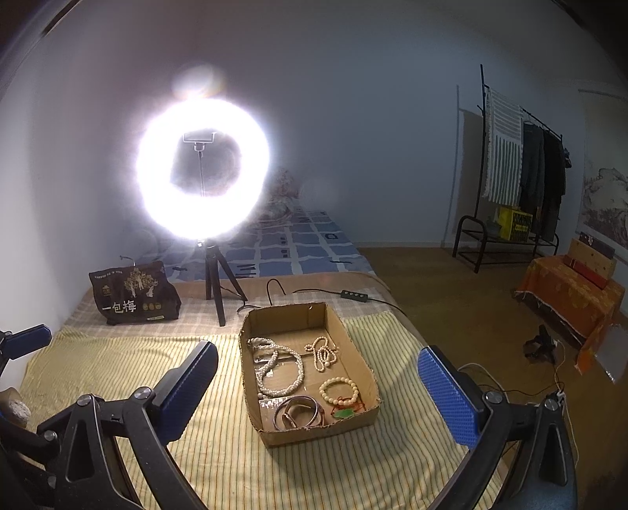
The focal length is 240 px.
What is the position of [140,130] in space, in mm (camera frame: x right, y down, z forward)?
(-859, -698, 791)

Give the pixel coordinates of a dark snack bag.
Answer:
[134,294]

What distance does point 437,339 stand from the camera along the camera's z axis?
3.137 ft

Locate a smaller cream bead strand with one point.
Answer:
(324,353)

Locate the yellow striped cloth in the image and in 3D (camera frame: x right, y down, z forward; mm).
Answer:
(118, 361), at (-416, 186, 355)

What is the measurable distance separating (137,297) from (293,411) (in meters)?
0.45

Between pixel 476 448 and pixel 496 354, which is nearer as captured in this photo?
pixel 476 448

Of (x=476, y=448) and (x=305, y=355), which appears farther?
(x=305, y=355)

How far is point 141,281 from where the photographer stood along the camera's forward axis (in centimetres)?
45.8

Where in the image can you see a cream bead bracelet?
(340, 388)

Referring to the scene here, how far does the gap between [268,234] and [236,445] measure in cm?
100.9

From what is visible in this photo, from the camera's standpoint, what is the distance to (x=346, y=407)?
0.32 metres

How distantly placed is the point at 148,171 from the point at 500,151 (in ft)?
6.99

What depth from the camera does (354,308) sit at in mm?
580

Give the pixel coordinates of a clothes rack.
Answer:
(522,177)

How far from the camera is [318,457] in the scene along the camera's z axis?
9.98 inches

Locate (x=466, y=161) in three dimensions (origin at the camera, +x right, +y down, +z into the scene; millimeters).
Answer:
(1366, -1012, 1710)

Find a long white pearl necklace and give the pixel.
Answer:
[275, 369]

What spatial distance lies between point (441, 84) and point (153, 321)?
242.6 centimetres

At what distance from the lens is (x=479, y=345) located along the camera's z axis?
2.911 ft

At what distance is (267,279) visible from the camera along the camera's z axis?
713mm

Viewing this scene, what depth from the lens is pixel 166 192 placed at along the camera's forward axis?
0.41m

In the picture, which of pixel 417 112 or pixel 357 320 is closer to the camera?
pixel 357 320
